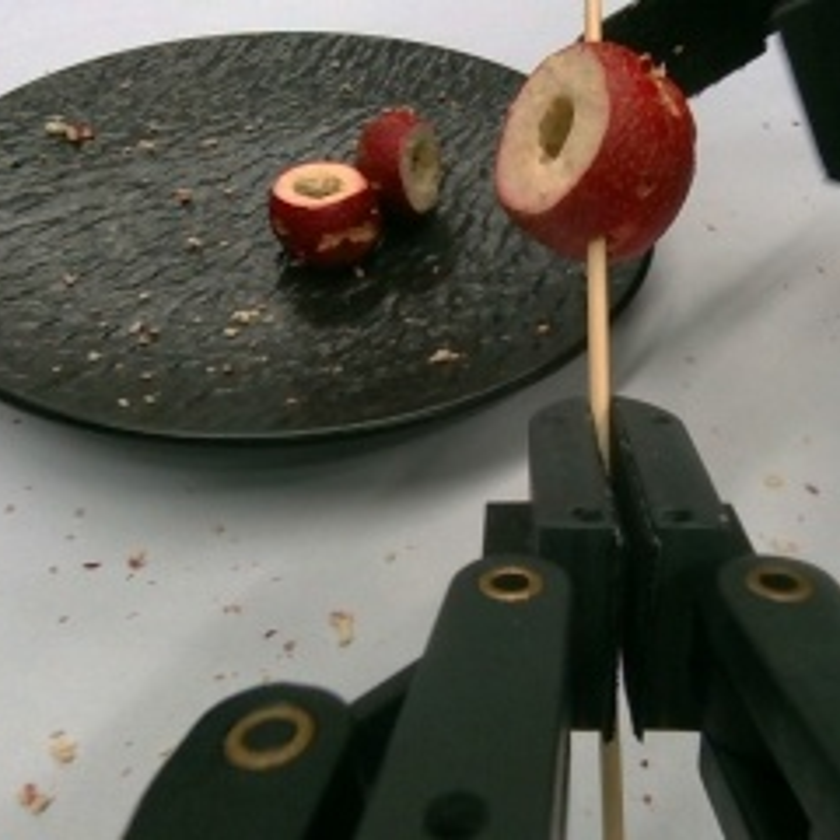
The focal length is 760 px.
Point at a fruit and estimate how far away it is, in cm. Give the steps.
Location: (596, 159)
Edges: (563, 254), (631, 51)
Size in the image = sqrt((631 - 563)**2 + (254 - 51)**2) = 214 px
True size ~ 2.8 cm
Distance from the camera = focal length * true size / size in the image = 760 * 2.8 / 214 = 9.9 cm
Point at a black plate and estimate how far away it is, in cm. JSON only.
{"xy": [106, 299], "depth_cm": 19.3}
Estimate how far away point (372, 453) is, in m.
0.183
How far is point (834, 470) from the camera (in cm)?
19.4
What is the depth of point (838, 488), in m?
0.190
